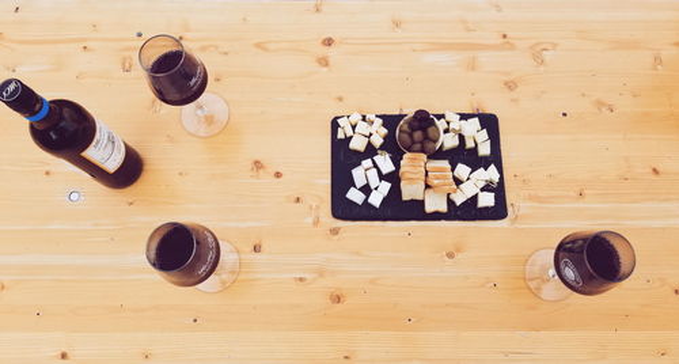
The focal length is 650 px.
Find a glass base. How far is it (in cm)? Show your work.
Location: (545, 276)
Edge pixels: (533, 253), (556, 300)
Apparent span = √((556 − 533)² + (300 − 253)²) = 52 px
Physical span ≈ 7.4 cm
Depth = focal length × physical span / apparent span = 650 × 7.4 / 52 = 92.5 cm
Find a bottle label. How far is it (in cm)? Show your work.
Location: (105, 150)
Edge pixels: (97, 121), (112, 173)
Apparent span = √((112 − 97)² + (173 − 121)²) = 54 px
Physical span ≈ 7.1 cm
Depth = focal length × physical span / apparent span = 650 × 7.1 / 54 = 85.5 cm
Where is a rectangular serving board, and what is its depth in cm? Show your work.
Location: (394, 194)
Edge pixels: (330, 181), (503, 174)
Apparent span = √((503 − 330)² + (181 − 174)²) = 173 px
Physical span ≈ 25.2 cm
Depth = focal length × physical span / apparent span = 650 × 25.2 / 173 = 94.7 cm
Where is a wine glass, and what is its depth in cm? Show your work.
Location: (580, 265)
Edge pixels: (526, 280), (633, 250)
Apparent span = √((633 − 526)² + (280 − 250)²) = 111 px
Physical span ≈ 13.8 cm
Depth = focal length × physical span / apparent span = 650 × 13.8 / 111 = 80.8 cm
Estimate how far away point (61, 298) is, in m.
0.919
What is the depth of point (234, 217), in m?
0.953
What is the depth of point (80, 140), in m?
0.826
